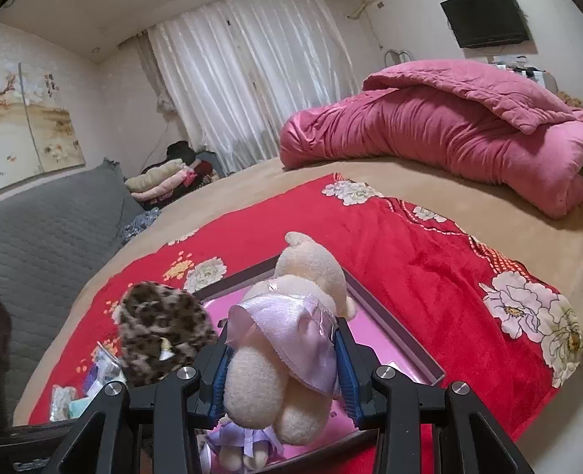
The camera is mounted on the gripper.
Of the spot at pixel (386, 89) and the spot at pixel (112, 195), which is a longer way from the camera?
the spot at pixel (112, 195)
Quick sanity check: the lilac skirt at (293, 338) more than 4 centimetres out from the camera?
yes
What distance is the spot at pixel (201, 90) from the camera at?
around 240.0 centimetres
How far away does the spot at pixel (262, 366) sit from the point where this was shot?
around 7.7 centimetres
